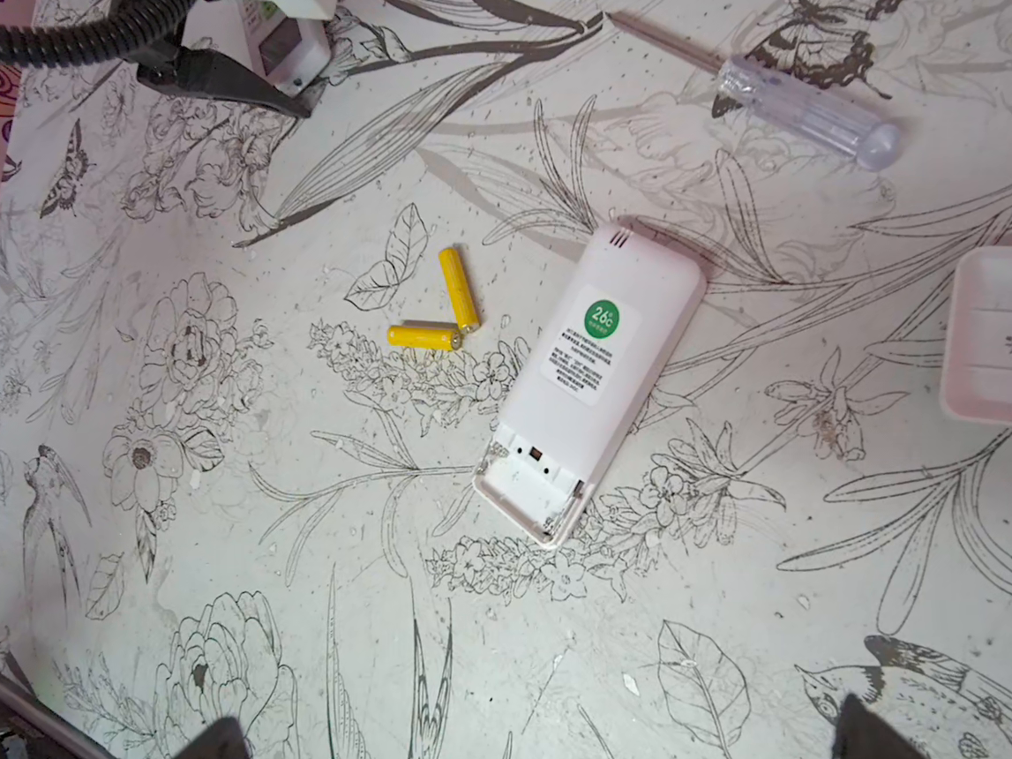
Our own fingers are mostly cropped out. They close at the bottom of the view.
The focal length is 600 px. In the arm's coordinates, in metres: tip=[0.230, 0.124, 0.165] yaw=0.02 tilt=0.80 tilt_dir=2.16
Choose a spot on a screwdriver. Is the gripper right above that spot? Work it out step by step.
Screwdriver: pixel (798, 101)
Spot straight below the gripper: (731, 618)
Error right in the image ≈ 0.040 m
Error up in the image ≈ 0.182 m
Image right, in the arm's axes = (cos(yaw), sin(yaw)) = (cos(0.02), sin(0.02)) = (1.000, 0.020)
Image up, in the arm's axes = (-sin(yaw), cos(yaw)) = (-0.020, 1.000)
Move = error right · image right + error up · image up = 0.040 · (1.000, 0.020) + 0.182 · (-0.020, 1.000) = (0.036, 0.183) m
Goal = tip + move = (0.230, 0.124) + (0.036, 0.183) = (0.266, 0.307) m
Length of the move = √(0.036² + 0.183²) = 0.187 m
Lined up (within 0.02 m)? 0.187 ≥ 0.02, so no
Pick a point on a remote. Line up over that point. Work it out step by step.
Remote: pixel (593, 373)
Spot straight below the gripper: (731, 618)
Error right in the image ≈ -0.046 m
Error up in the image ≈ 0.092 m
Image right, in the arm's axes = (cos(yaw), sin(yaw)) = (cos(0.02), sin(0.02)) = (1.000, 0.020)
Image up, in the arm's axes = (-sin(yaw), cos(yaw)) = (-0.020, 1.000)
Move = error right · image right + error up · image up = -0.046 · (1.000, 0.020) + 0.092 · (-0.020, 1.000) = (-0.048, 0.091) m
Goal = tip + move = (0.230, 0.124) + (-0.048, 0.091) = (0.182, 0.215) m
Length of the move = √((-0.048)² + 0.091²) = 0.103 m
Already lined up (within 0.02 m)? 0.103 ≥ 0.02, so no
